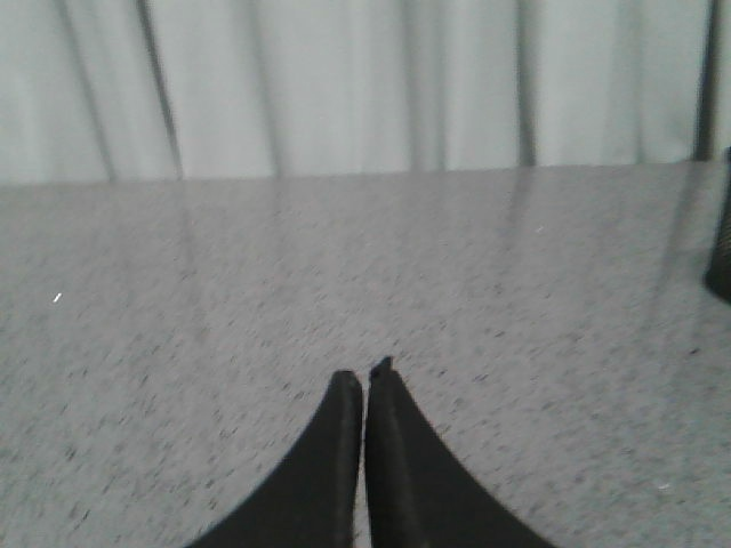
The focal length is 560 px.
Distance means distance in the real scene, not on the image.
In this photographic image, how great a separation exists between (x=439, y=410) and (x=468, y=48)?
45.5 centimetres

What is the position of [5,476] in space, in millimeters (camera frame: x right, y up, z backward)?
(-154, -96, -242)

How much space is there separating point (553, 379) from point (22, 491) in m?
0.254

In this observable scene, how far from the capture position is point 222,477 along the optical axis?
242 mm

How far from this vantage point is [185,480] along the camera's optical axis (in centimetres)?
24.0

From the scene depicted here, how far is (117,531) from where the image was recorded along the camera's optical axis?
21.7 cm

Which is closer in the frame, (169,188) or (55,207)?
(55,207)

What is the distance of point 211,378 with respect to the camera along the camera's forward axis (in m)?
0.304

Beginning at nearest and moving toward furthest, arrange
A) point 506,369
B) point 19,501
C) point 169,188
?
1. point 19,501
2. point 506,369
3. point 169,188

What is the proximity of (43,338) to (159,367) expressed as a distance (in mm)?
83

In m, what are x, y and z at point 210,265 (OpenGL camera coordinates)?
(-0.119, -0.011, -0.433)

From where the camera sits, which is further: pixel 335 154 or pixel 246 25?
pixel 335 154

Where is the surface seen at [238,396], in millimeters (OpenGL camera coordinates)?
(-66, -74, -289)

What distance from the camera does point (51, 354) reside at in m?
0.325

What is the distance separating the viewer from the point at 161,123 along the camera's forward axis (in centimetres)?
60.0

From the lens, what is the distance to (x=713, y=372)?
0.310m

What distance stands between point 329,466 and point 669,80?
771 mm

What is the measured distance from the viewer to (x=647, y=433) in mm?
267

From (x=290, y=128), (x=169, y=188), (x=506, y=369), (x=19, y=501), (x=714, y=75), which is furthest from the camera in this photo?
(x=714, y=75)

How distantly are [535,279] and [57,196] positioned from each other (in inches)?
18.50

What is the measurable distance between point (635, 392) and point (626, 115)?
479 mm

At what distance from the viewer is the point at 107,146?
1.995 feet
